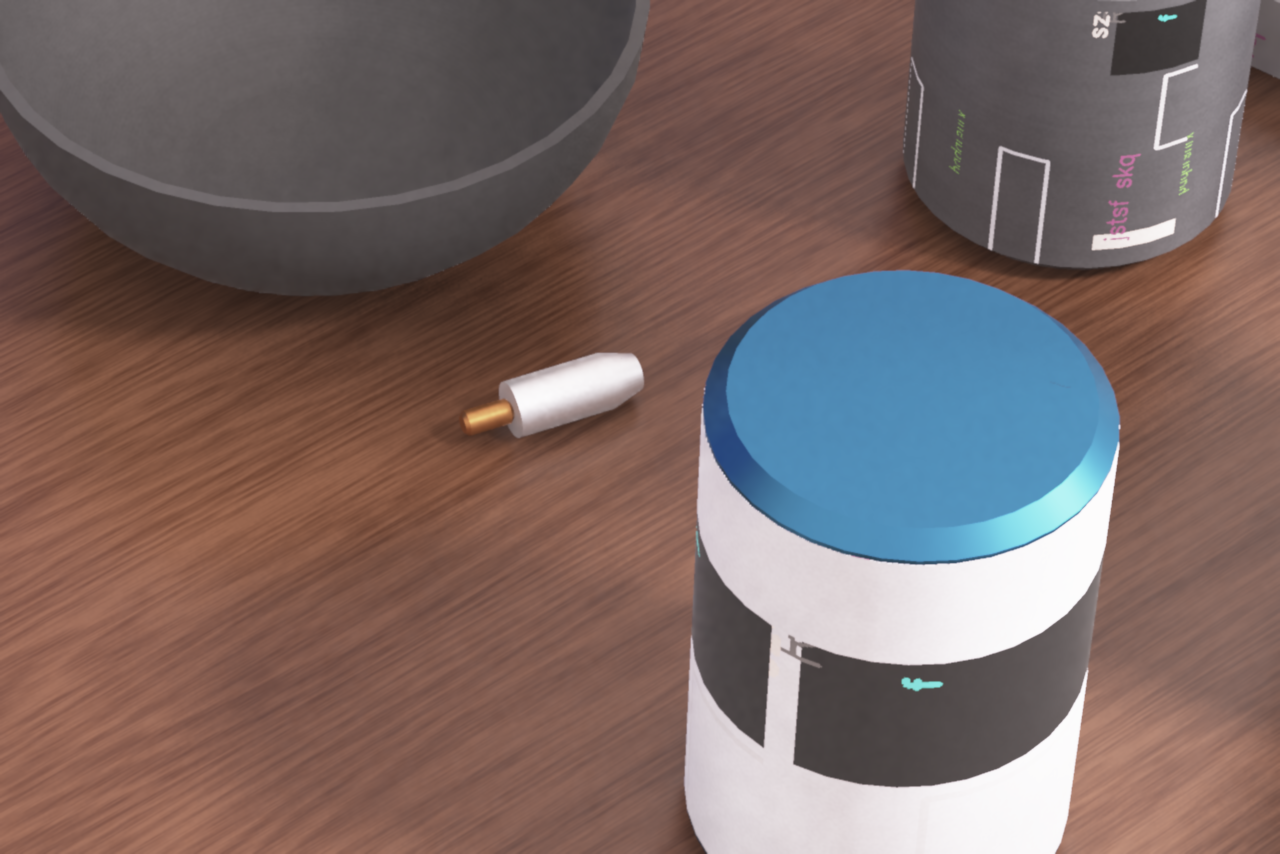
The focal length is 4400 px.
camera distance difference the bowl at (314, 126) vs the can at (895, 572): 23 cm
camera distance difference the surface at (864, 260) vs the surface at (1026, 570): 20 cm
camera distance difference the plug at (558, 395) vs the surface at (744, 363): 14 cm
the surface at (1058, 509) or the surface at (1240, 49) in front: the surface at (1058, 509)
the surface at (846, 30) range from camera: 103 cm
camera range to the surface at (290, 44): 101 cm
